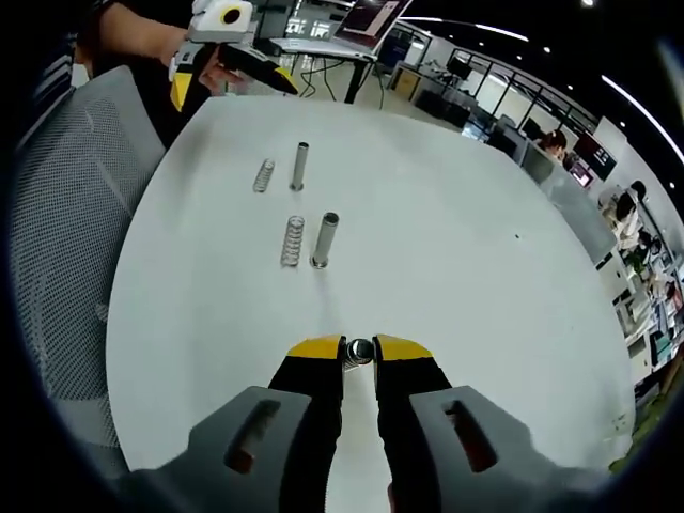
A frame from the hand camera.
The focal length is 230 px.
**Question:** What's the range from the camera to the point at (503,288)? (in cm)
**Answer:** roughly 26.5 centimeters

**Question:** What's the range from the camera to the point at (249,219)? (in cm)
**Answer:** roughly 21.6 centimeters

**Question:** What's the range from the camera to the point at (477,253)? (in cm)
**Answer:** roughly 29.6 centimeters

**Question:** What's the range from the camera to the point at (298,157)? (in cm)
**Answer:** roughly 23.2 centimeters

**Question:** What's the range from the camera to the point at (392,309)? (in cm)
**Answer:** roughly 19.6 centimeters

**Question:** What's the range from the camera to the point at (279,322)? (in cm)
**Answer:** roughly 16.0 centimeters

